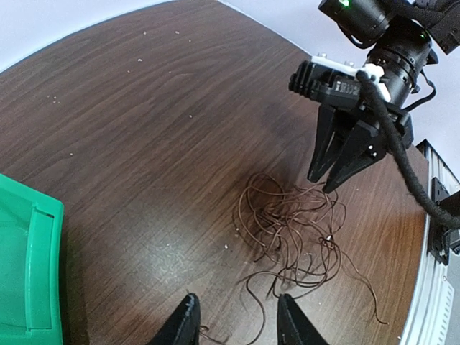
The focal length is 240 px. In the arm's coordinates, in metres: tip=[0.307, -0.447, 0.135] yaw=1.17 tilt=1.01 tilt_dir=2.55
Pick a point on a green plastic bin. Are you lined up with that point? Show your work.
Green plastic bin: pixel (31, 215)
Spot straight below the gripper: (198, 308)
Gap right in the picture: about -0.149 m
Gap up in the picture: about 0.046 m
Picture right, in the arm's axes = (cos(yaw), sin(yaw)) = (cos(1.17), sin(1.17)) = (0.390, 0.921)
Picture up, in the arm's axes = (-sin(yaw), cos(yaw)) = (-0.921, 0.390)
Move = gap right * picture right + gap up * picture up = -0.149 * (0.390, 0.921) + 0.046 * (-0.921, 0.390) = (-0.100, -0.119) m
New position = tip + move = (0.307, -0.447) + (-0.100, -0.119) = (0.207, -0.566) m
Length of the move = sqrt((-0.100)^2 + (-0.119)^2) = 0.155 m
Lined up (within 0.02 m)? 0.155 >= 0.02, so no
